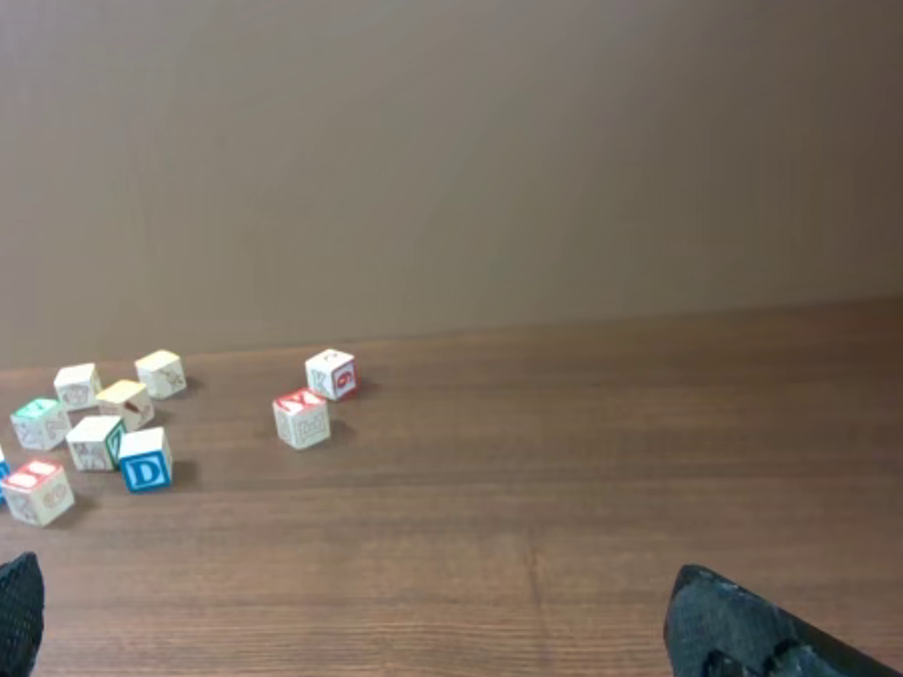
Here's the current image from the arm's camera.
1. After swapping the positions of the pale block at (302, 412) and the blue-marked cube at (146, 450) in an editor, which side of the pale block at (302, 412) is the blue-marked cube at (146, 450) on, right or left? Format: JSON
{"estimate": "right"}
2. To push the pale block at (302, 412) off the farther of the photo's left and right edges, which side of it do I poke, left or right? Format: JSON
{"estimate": "left"}
